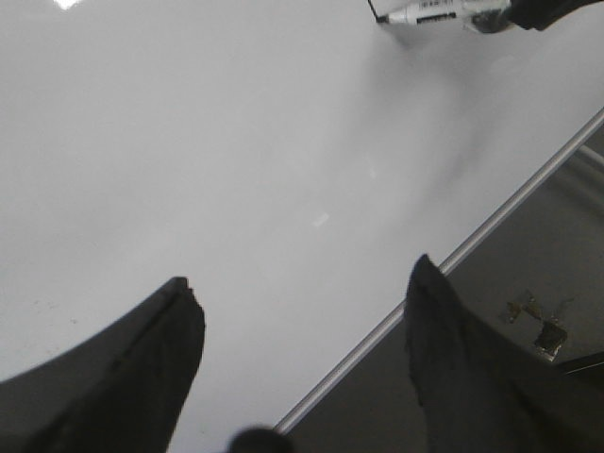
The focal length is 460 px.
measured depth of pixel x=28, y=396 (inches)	2.7
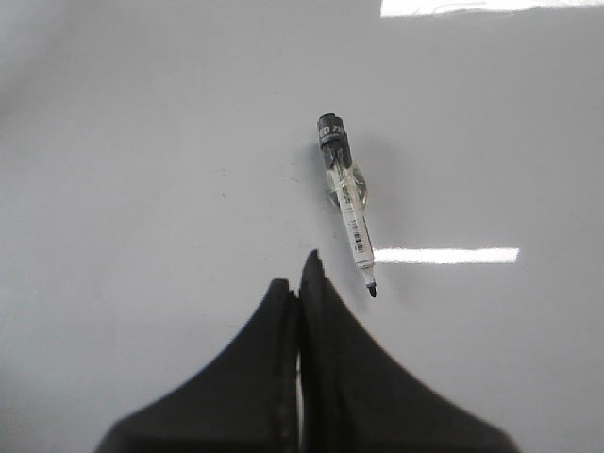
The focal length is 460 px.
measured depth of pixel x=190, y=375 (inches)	13.6
